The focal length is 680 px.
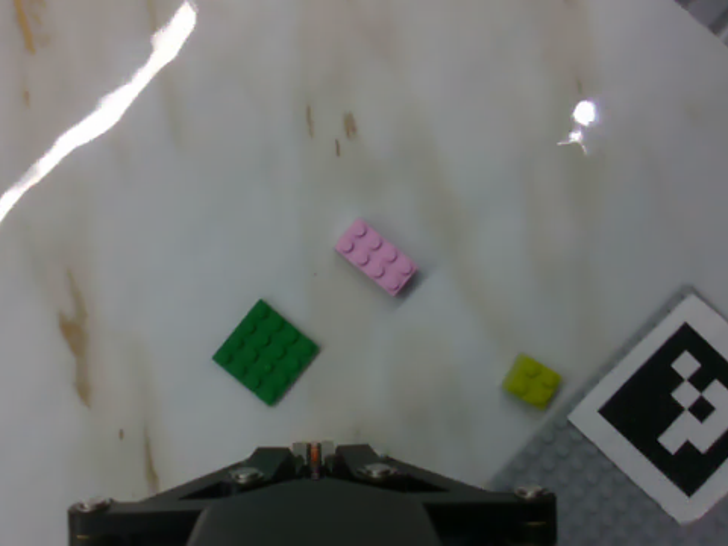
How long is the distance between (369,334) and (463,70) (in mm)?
116

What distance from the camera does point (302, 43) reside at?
28.6 centimetres

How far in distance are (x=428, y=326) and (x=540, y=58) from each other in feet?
0.394

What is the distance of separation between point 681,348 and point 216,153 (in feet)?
0.673

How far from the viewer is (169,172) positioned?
0.283 metres

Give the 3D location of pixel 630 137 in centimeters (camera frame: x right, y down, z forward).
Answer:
(10.9, -5.6, 28.8)

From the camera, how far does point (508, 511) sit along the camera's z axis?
12.3cm

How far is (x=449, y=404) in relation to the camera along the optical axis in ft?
0.930

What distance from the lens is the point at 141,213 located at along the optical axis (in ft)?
0.928

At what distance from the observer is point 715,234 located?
0.942ft

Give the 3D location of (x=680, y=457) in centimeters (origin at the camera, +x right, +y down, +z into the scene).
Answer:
(12.6, 7.4, 28.3)

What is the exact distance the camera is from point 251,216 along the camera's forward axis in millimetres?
284

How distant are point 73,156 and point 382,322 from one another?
0.484ft

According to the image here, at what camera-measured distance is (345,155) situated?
28.5 centimetres

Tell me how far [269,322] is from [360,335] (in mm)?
38

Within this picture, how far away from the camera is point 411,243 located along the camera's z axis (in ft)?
0.933

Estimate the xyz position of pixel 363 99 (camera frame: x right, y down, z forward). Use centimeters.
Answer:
(0.0, -7.3, 28.6)

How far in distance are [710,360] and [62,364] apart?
26.4cm
